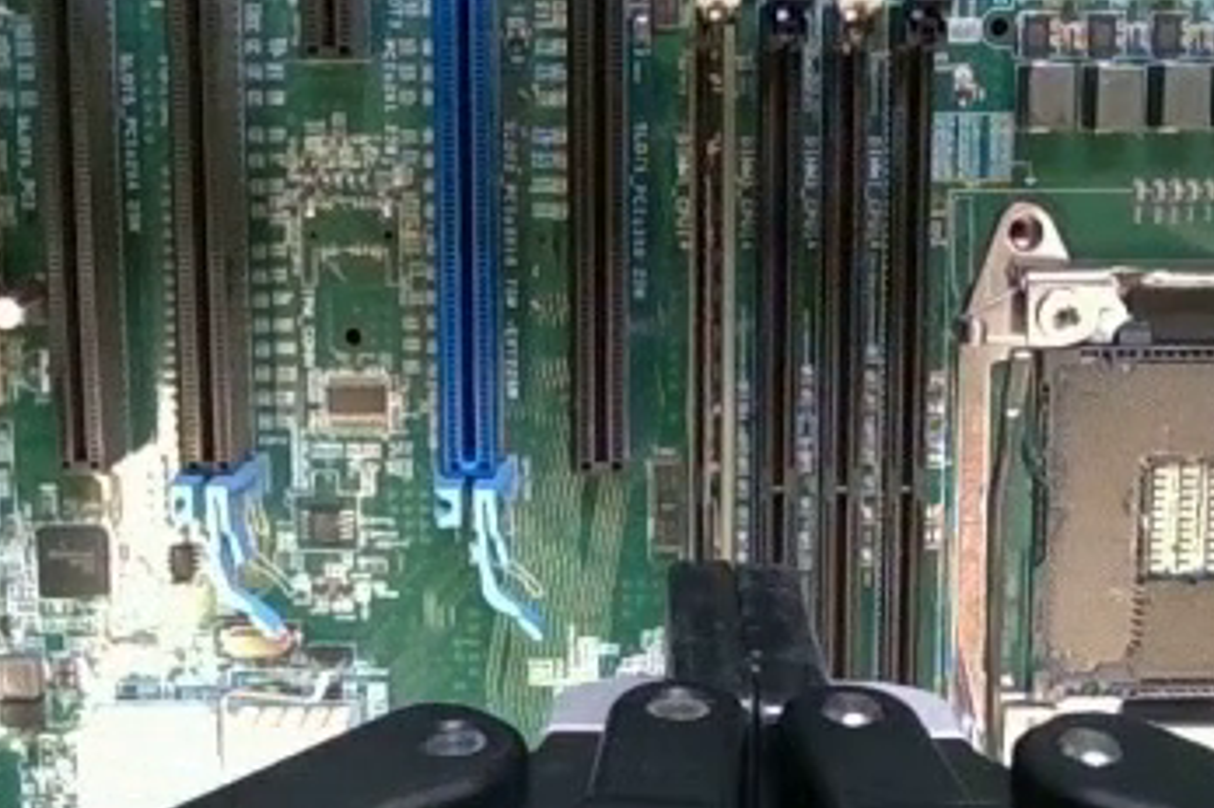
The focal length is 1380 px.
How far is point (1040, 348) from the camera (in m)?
0.22
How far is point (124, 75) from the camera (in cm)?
21.6
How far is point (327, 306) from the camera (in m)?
0.22
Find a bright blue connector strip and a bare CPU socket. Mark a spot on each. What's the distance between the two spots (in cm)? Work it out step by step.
Bright blue connector strip: at (460, 197), depth ≈ 21.2 cm
Bare CPU socket: at (1194, 494), depth ≈ 22.1 cm
Offset across the image ≈ 12.7 cm
Depth offset = 22.1 - 21.2 = 0.9 cm
Distance = √(offset across the image² + depth offset²) = √(12.7² + 0.9²) = 12.7 cm
